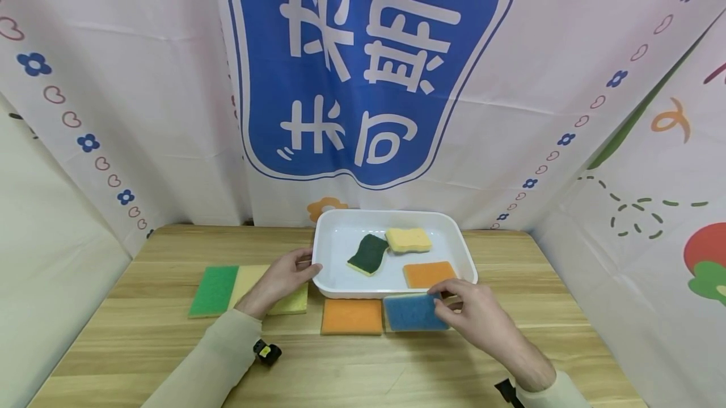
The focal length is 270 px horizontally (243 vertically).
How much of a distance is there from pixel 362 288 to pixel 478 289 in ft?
0.848

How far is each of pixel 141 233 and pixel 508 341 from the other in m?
0.772

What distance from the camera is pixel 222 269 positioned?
0.586 meters

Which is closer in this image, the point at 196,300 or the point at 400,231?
the point at 196,300

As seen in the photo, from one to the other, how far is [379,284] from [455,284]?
8.43 inches

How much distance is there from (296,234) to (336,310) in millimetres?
252

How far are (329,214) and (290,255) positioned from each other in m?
0.193

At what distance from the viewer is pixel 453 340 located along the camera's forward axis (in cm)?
53.8

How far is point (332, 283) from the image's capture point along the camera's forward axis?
1.982ft

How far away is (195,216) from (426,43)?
2.149 ft

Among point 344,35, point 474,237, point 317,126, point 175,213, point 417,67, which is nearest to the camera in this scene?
point 344,35

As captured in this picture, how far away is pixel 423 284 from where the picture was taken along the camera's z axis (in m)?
0.614

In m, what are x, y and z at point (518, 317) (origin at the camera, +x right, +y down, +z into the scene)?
(0.320, 0.273, 0.596)

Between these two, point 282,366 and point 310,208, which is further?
point 310,208

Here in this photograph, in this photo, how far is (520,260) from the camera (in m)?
0.721

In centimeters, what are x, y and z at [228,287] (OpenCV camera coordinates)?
(-29.2, 18.8, 55.8)

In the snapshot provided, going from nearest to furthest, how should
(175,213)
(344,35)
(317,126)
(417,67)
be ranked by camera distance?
(344,35) → (417,67) → (317,126) → (175,213)

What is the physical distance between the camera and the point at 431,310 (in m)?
0.472

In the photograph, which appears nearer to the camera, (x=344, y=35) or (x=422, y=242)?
(x=344, y=35)

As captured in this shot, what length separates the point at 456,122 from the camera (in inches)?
20.78

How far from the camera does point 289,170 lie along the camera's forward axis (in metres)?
0.565

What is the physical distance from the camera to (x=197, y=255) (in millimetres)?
619

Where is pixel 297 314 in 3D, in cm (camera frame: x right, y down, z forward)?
(-14.7, 24.3, 54.2)
